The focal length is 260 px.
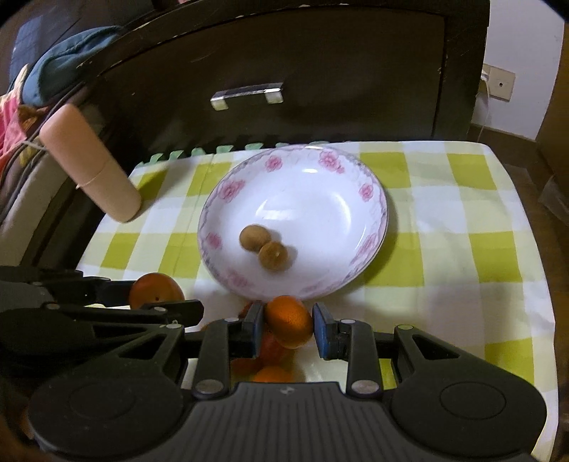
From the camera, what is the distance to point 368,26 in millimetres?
183

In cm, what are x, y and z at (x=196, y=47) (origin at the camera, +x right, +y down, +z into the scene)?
(-10.4, -23.3, 23.1)

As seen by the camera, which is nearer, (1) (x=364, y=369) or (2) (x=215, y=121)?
(1) (x=364, y=369)

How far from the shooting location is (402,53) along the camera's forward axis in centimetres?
19.8

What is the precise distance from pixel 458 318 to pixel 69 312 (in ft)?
0.86

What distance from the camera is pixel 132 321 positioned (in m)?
0.10

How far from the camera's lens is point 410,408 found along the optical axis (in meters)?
0.05

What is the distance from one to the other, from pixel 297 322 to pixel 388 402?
0.246 ft

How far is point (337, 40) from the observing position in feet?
0.67

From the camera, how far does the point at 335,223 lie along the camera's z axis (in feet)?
0.84

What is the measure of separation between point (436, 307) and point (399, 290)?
3.7cm

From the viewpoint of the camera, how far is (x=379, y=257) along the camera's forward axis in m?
0.23

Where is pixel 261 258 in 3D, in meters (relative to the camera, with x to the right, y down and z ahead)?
(-0.021, 0.010, 0.231)

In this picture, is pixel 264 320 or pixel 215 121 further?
pixel 215 121

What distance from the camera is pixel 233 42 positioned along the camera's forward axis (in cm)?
22.5

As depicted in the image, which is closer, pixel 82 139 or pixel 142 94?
pixel 82 139

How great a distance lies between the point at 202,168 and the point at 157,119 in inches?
4.61

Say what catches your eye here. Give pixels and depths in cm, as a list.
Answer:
- counter [462, 220]: 22.7 cm
- small orange fruit [289, 322]: 12.4 cm
- pink ribbed cylinder [89, 164]: 23.8 cm
- flowered plate [377, 199]: 23.1 cm
